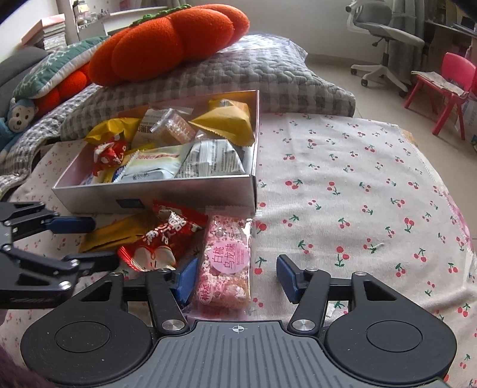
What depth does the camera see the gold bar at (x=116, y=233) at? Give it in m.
0.194 m
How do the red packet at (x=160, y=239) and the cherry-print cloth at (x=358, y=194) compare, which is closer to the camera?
The red packet
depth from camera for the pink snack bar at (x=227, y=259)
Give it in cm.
12.8 cm
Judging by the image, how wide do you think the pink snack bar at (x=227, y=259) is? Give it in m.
0.028 m
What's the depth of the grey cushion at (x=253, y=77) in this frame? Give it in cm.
32.4 cm
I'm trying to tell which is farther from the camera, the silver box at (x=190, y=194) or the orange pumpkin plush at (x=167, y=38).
The orange pumpkin plush
